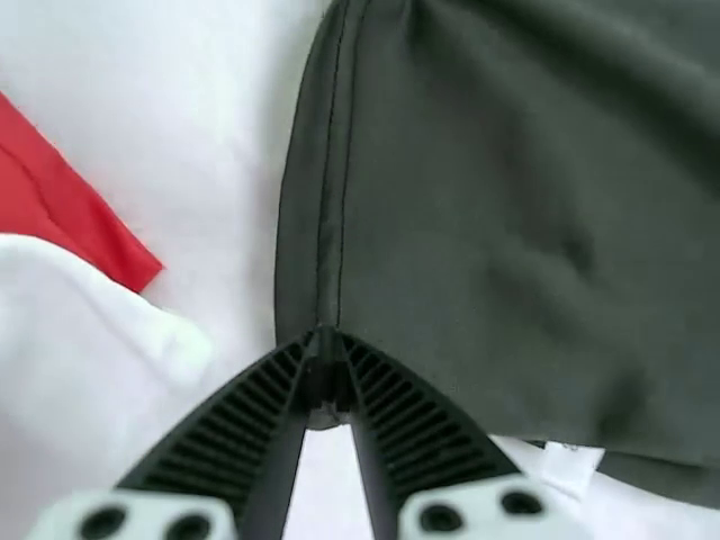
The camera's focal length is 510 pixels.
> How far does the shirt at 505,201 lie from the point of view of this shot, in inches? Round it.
6 inches
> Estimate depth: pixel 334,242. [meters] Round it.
0.15 meters
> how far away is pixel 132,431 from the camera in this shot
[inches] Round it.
6 inches
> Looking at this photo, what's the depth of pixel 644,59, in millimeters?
149 millimeters
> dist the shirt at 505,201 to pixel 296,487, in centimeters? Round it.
11 centimeters
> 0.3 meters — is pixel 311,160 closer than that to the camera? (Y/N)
Y
